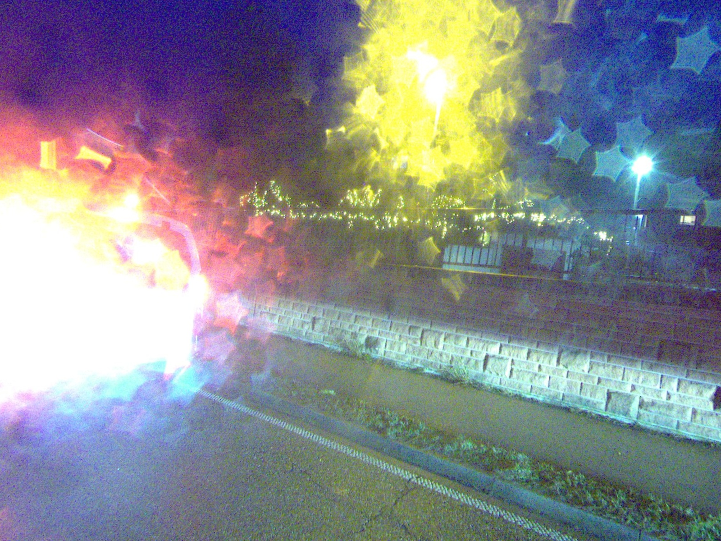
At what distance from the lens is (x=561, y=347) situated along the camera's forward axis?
6027mm

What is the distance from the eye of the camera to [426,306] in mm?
7366

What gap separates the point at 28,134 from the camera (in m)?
3.38

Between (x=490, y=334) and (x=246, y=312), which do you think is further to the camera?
(x=246, y=312)

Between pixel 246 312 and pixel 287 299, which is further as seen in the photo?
pixel 246 312

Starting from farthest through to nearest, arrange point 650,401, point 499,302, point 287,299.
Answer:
1. point 287,299
2. point 499,302
3. point 650,401

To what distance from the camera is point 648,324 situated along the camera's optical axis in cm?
547

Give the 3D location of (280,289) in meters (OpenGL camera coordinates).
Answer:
(-1.64, -0.38, -9.36)

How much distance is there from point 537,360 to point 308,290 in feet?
15.0

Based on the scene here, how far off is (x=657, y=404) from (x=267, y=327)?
7031 mm

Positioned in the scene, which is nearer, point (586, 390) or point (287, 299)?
point (586, 390)

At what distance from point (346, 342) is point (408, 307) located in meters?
1.40

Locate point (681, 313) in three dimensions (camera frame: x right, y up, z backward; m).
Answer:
(4.01, -0.51, -5.29)

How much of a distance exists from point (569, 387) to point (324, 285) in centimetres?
469

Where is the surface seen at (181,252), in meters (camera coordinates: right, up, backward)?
(-1.74, 0.16, -4.48)

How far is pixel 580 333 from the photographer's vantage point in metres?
5.95

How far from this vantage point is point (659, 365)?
536 cm

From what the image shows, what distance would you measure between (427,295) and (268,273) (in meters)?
3.83

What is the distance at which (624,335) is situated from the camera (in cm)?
563

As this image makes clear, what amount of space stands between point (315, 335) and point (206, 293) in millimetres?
4201

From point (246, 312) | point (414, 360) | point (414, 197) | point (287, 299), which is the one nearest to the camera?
point (414, 360)

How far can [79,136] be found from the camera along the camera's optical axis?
3647mm

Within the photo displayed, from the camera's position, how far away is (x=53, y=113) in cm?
356
